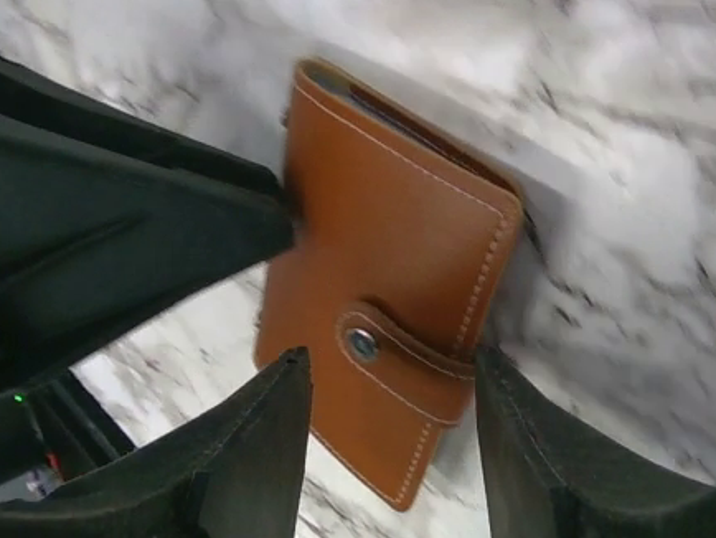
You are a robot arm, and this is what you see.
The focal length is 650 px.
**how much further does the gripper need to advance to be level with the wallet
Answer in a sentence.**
In the gripper's forward direction, the gap from the tips to the wallet measures 2.1 cm.

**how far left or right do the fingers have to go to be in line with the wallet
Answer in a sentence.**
The horizontal offset in the image from the tool tip to the wallet is 0.2 cm left.

